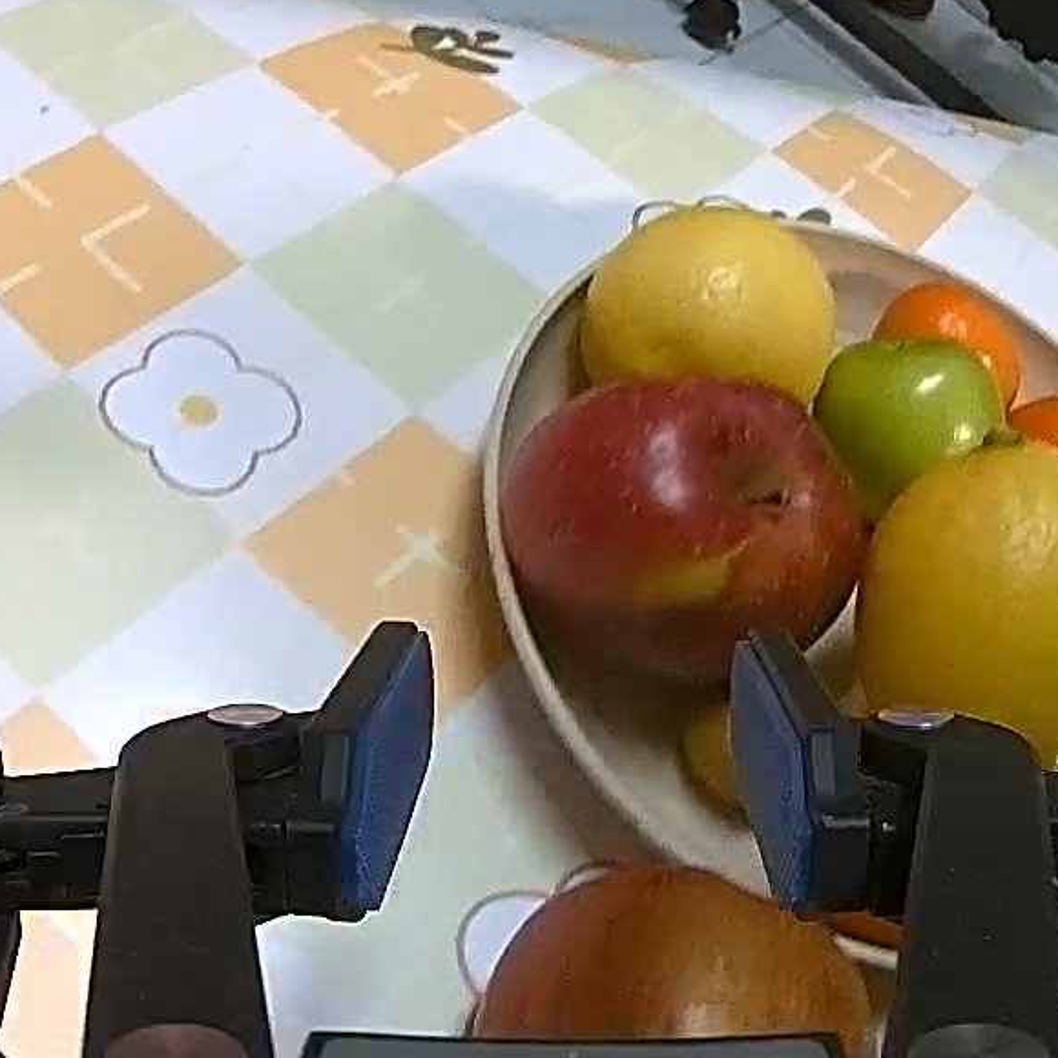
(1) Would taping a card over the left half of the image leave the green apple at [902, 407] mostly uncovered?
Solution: Yes.
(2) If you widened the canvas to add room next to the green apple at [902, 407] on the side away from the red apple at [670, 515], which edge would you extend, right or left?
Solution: Right.
